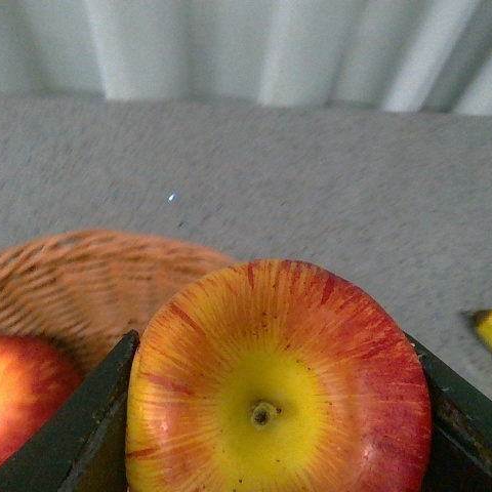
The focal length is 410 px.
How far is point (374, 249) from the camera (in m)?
0.304
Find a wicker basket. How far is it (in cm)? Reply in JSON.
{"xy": [81, 287], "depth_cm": 21.9}
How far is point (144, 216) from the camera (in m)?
0.306
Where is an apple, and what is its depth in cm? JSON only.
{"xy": [277, 379], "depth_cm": 7.7}
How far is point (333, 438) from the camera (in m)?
0.071
